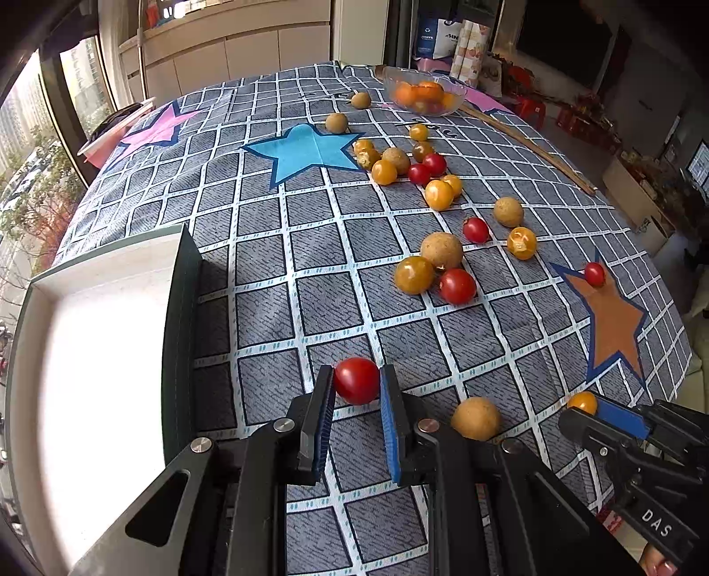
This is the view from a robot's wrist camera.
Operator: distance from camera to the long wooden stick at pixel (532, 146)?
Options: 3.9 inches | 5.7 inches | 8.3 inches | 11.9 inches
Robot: 11.9 inches
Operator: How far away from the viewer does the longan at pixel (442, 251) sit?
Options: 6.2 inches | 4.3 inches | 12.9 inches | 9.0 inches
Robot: 6.2 inches
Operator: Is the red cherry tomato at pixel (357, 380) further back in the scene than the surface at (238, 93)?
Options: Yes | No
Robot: No
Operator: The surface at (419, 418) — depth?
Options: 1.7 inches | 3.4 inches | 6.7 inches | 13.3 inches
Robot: 3.4 inches
